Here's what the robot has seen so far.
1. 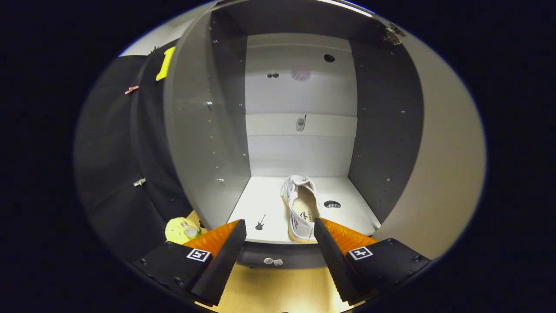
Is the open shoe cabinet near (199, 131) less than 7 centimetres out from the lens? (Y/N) N
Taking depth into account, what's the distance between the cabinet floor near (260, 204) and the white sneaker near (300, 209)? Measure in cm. It's about 9.7 centimetres.
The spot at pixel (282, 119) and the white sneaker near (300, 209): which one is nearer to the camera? The white sneaker near (300, 209) is closer.
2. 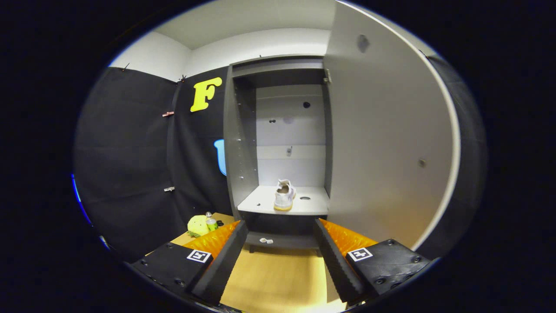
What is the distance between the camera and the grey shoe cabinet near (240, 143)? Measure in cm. 51.7 centimetres, roughly.
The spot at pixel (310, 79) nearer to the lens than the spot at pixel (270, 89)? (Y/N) Y
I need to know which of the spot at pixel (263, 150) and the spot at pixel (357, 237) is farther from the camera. Farther: the spot at pixel (263, 150)
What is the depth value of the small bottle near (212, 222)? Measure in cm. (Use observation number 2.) Close to 60.0 centimetres.
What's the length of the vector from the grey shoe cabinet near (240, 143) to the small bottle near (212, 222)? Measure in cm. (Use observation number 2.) Best guess: 48.0 centimetres.
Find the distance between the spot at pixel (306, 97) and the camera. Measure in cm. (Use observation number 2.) 62.4 centimetres from the camera.
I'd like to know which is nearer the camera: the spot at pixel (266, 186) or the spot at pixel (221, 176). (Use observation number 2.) Going with the spot at pixel (266, 186).
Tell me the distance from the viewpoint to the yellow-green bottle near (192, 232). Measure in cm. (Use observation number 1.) It's roughly 37.9 centimetres from the lens.
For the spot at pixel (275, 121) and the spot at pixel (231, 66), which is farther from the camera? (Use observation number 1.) The spot at pixel (275, 121) sits farther back.
